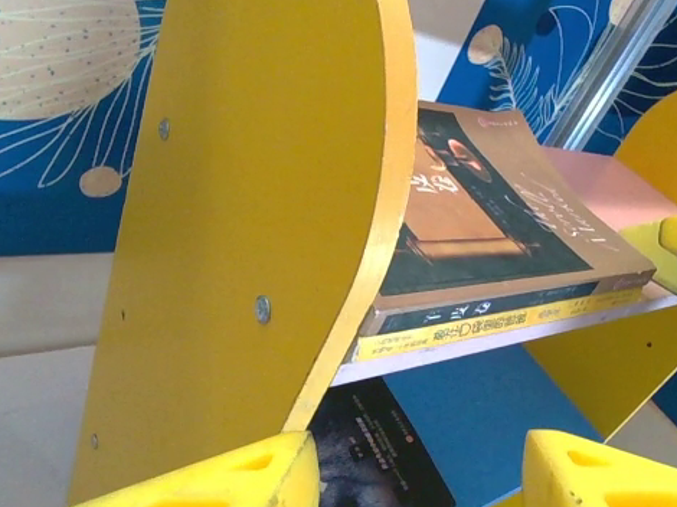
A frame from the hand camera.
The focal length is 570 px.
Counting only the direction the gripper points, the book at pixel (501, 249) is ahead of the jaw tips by 164 millimeters.
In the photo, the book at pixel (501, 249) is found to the right of the gripper.
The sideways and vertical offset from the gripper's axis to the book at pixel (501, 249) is 38 millimeters to the right and 40 millimeters down.
